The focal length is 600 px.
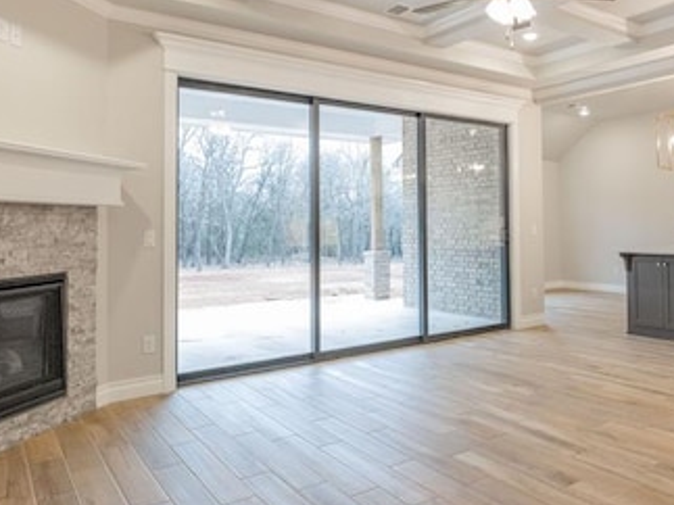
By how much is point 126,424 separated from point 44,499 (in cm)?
104

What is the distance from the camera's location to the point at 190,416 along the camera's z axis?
438 cm

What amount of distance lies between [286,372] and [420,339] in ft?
5.04

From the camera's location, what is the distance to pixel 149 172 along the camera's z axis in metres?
4.89

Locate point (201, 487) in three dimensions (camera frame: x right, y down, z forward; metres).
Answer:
(-0.61, 1.13, 3.22)

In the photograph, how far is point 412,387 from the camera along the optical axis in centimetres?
468

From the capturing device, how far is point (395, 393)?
4537mm

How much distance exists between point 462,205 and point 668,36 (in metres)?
2.81

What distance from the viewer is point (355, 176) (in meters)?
6.00

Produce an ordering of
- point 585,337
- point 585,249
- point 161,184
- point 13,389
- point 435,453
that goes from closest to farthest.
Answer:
point 435,453 → point 13,389 → point 161,184 → point 585,337 → point 585,249

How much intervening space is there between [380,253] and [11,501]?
3.74 metres

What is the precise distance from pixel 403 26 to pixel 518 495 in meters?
4.12

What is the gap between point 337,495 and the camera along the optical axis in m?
2.96

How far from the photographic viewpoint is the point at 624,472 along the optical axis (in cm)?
285

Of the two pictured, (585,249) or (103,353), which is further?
(585,249)

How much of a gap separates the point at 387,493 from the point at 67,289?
106 inches

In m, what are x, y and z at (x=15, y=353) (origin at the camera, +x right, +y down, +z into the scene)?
(-1.90, 0.60, 4.27)

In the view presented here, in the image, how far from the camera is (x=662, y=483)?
2.69 meters

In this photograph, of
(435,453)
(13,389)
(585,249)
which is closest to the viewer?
(435,453)

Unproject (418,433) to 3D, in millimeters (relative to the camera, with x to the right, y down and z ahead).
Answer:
(516, 1084, 3677)

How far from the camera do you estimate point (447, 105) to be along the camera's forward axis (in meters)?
6.26

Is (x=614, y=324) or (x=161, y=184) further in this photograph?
(x=614, y=324)

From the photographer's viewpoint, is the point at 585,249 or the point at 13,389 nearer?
the point at 13,389
